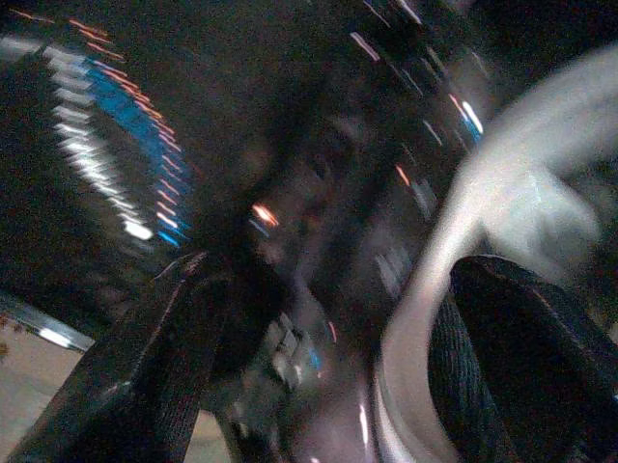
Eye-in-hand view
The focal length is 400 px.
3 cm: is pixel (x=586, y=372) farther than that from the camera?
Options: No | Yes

Yes

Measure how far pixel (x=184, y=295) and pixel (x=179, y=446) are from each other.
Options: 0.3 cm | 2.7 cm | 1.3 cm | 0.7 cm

2.7 cm

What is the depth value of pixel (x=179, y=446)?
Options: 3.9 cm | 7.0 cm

7.0 cm

